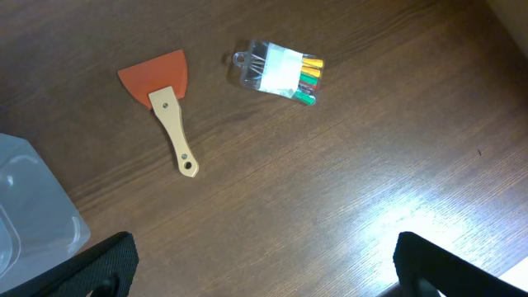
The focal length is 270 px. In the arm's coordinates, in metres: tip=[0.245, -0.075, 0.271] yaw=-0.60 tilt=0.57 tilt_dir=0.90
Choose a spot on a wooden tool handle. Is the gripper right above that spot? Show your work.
Wooden tool handle: pixel (166, 106)
Spot straight below the gripper: (252, 200)
Gap right in the picture ≈ -0.122 m
Gap up in the picture ≈ 0.127 m
Picture right, in the arm's axes = (cos(yaw), sin(yaw)) = (cos(-0.60), sin(-0.60)) = (0.825, -0.565)
Picture up, in the arm's axes = (-sin(yaw), cos(yaw)) = (0.565, 0.825)
Move = gap right * picture right + gap up * picture up = -0.122 * (0.825, -0.565) + 0.127 * (0.565, 0.825) = (-0.029, 0.174) m
Target = tip + move = (0.245, -0.075) + (-0.029, 0.174) = (0.216, 0.099) m
Length of the move = sqrt((-0.029)^2 + 0.174^2) = 0.176 m
Lined up (within 0.02 m)? 0.176 >= 0.02, so no
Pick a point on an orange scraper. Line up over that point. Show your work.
Orange scraper: pixel (154, 79)
Spot straight below the gripper: (252, 200)
Gap right in the picture ≈ -0.144 m
Gap up in the picture ≈ 0.169 m
Picture right, in the arm's axes = (cos(yaw), sin(yaw)) = (cos(-0.60), sin(-0.60)) = (0.825, -0.565)
Picture up, in the arm's axes = (-sin(yaw), cos(yaw)) = (0.565, 0.825)
Move = gap right * picture right + gap up * picture up = -0.144 * (0.825, -0.565) + 0.169 * (0.565, 0.825) = (-0.023, 0.221) m
Target = tip + move = (0.245, -0.075) + (-0.023, 0.221) = (0.222, 0.146) m
Length of the move = sqrt((-0.023)^2 + 0.221^2) = 0.222 m
Lined up before the move (within 0.02 m)? 0.222 >= 0.02, so no
